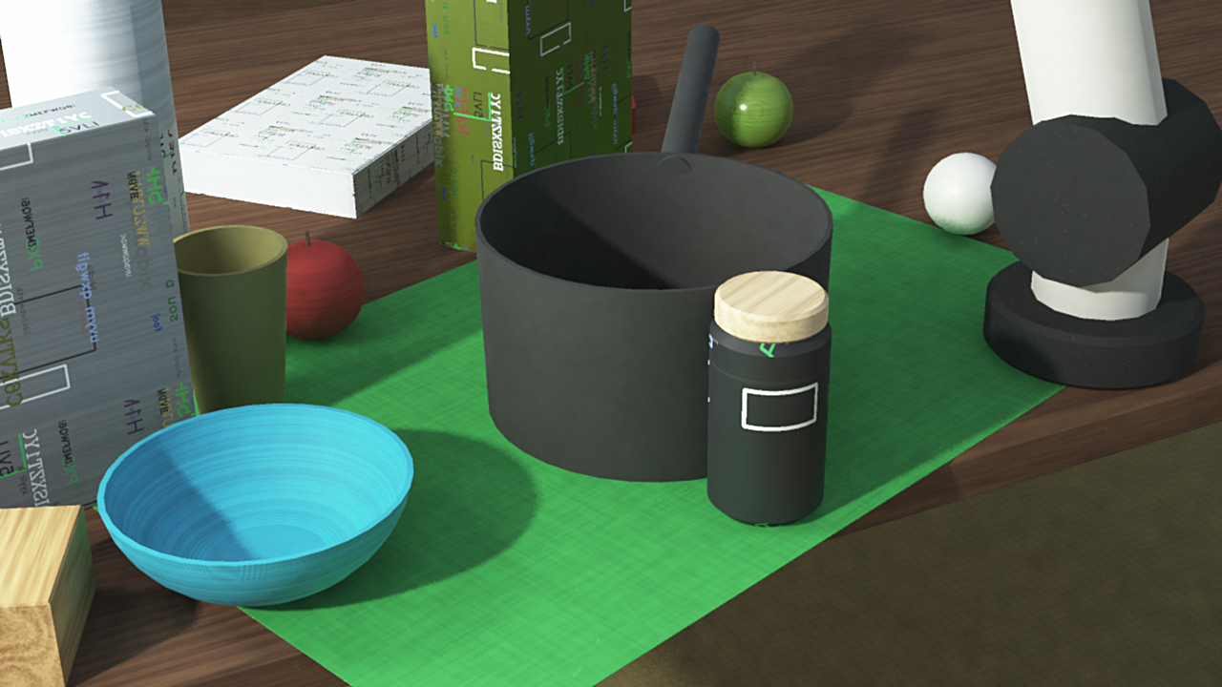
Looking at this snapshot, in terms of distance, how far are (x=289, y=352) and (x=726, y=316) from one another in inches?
13.48

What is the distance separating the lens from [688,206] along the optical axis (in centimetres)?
111.8

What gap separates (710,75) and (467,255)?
0.209 metres

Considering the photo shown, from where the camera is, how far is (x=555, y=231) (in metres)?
1.107

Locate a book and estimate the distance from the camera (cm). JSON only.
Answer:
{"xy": [318, 139], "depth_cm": 136.4}

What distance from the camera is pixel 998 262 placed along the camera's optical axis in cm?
123.6

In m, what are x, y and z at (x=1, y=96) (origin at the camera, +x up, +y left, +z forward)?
(0.211, 0.522, 1.563)

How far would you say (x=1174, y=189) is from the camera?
1.033m

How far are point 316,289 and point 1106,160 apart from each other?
0.469 m

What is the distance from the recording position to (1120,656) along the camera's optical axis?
1.883 meters

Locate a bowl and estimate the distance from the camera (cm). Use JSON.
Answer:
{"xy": [257, 501], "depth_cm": 95.5}

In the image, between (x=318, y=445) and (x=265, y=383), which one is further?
(x=265, y=383)

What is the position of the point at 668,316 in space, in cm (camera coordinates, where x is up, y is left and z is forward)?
(1.4, -3.0, 93.8)

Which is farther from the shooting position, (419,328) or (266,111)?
(266,111)

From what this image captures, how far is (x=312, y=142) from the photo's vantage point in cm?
135.9

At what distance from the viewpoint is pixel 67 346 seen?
3.037 ft

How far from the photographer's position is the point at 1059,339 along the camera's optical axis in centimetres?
106.4

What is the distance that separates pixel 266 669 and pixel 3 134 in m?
0.290
